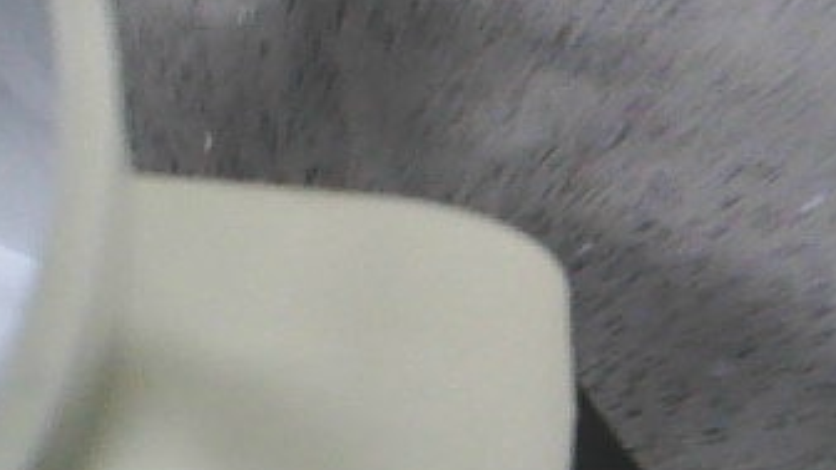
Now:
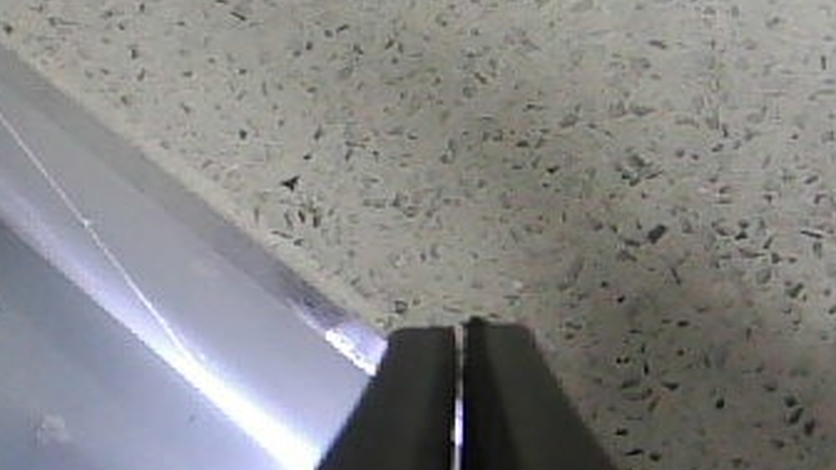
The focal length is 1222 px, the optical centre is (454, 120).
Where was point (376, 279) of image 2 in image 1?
out of view
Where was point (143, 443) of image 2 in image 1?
out of view
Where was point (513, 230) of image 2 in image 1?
out of view
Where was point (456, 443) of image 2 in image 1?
on the gripper
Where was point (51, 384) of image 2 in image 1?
out of view
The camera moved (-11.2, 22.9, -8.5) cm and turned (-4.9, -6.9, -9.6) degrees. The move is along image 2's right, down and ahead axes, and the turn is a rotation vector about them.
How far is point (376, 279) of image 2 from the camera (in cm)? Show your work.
Match in image 1: out of view, so can't triangulate
Depth by eye ≈ 21.1 cm
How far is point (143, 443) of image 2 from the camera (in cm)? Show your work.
Match in image 1: out of view, so can't triangulate
Depth by eye ≈ 100.1 cm
